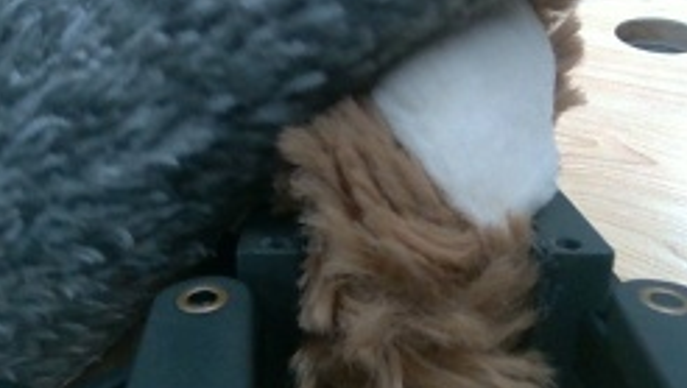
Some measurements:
Measure how far the brown furry limb at 397,294 and the surface at 423,308 are from each other. Measure in millimetres. That's roughly 4 mm.
Could you estimate how far the grey cloth at 34,113 is from the camera in millimetres? The camera is 97 mm from the grey cloth at 34,113.
So how far away from us is the brown furry limb at 397,294 in this picture in millimetres? Approximately 74 mm.
Which has the larger depth value, the surface at 579,319 or the surface at 674,177? My answer is the surface at 674,177.
Which sits closer to the camera, the surface at 423,308 or the surface at 87,207, in this frame? The nearer one is the surface at 423,308.
Check whether the distance from the camera to the surface at 529,1 is below 110 mm. Write 1 for yes and 0 for no. 1
Compute the depth of the surface at 615,341 in camera coordinates. Measure in millimetres. The surface at 615,341 sits about 70 mm away.
How far is the grey cloth at 34,113 located from the surface at 579,319 in millimetres? Estimated: 87 mm.
